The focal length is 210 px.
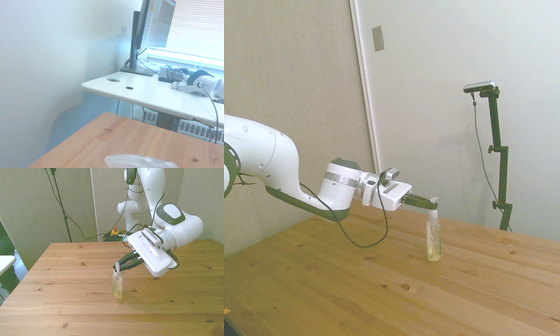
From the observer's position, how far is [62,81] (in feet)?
3.187

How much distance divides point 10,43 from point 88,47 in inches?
18.43

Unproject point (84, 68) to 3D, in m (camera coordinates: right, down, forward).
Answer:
(-0.144, -0.084, 1.114)

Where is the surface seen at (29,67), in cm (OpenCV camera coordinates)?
(-29.8, -5.9, 77.1)

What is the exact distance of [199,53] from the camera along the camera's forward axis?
202.8cm

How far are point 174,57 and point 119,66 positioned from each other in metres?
0.832

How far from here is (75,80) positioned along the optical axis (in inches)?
42.03

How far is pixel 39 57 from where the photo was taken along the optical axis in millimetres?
801

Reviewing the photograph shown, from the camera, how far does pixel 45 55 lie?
0.827m

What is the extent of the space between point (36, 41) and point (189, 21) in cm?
162.1

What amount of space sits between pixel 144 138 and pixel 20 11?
0.565m

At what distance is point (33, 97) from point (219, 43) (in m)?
1.748

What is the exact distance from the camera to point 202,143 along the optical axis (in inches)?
27.70

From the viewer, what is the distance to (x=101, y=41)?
1204 millimetres

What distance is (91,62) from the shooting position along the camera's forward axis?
1167 mm

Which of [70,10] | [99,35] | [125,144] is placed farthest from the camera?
[99,35]

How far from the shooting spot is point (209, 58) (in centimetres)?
201.0

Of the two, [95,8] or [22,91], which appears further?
[95,8]

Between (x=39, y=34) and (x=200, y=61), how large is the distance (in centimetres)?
168.7

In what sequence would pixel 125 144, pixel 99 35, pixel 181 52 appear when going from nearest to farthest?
pixel 125 144 < pixel 99 35 < pixel 181 52

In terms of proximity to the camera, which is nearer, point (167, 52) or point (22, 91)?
point (22, 91)

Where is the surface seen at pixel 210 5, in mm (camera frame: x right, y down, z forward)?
(869, -699, 1891)
